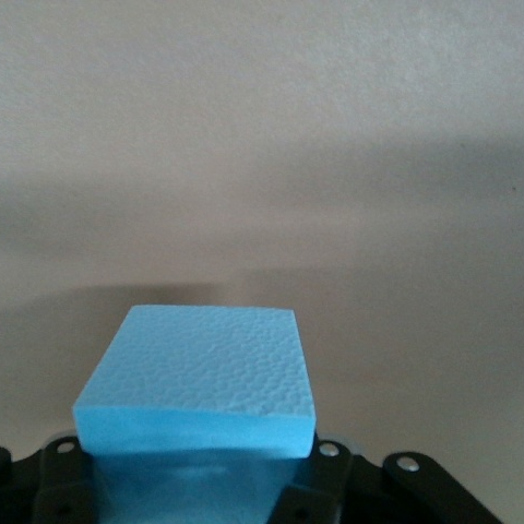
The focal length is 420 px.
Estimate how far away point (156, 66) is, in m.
0.17
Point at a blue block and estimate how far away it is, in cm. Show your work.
Location: (190, 379)
Edge pixels: (89, 381), (309, 385)
Apparent span = √((309 - 89)² + (385 - 381)²) = 220 px
True span ≈ 5.8 cm
Distance = focal length · true span / apparent span = 420 · 5.8 / 220 = 11.1 cm
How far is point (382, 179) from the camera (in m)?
0.19
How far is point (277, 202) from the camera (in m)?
0.19
